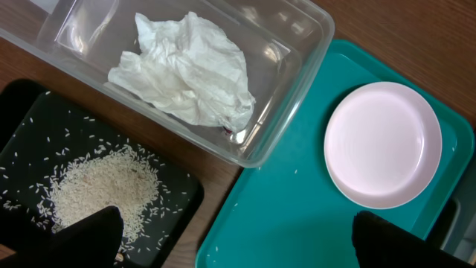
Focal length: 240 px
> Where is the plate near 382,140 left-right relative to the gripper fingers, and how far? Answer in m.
0.22 m to the right, approximately.
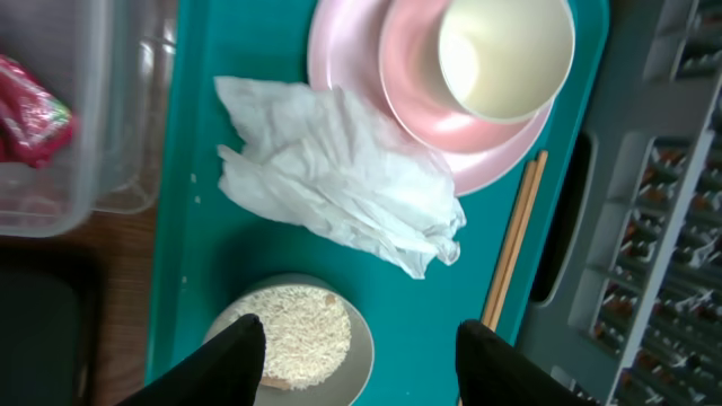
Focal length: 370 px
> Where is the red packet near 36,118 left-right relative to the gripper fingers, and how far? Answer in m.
0.19 m to the left, approximately.
